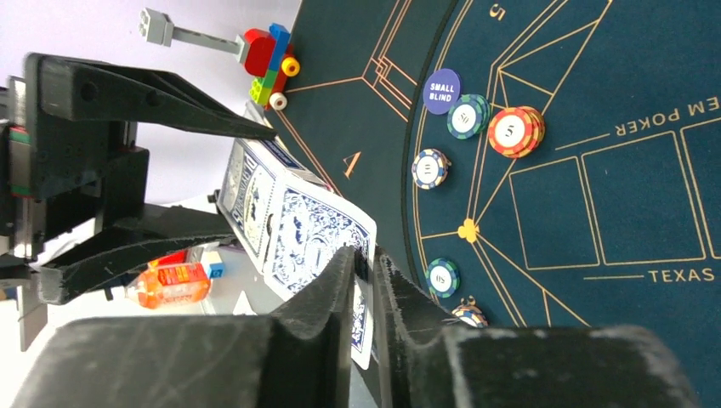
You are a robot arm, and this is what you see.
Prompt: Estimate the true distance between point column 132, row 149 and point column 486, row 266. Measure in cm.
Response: approximately 31.1 cm

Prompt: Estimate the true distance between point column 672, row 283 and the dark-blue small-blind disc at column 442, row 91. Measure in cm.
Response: approximately 25.8 cm

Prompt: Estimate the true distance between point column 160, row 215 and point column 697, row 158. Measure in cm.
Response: approximately 36.1 cm

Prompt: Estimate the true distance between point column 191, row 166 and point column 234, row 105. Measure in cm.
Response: approximately 16.3 cm

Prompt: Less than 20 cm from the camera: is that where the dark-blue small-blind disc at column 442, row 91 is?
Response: no

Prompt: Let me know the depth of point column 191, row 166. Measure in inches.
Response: approximately 30.8 in

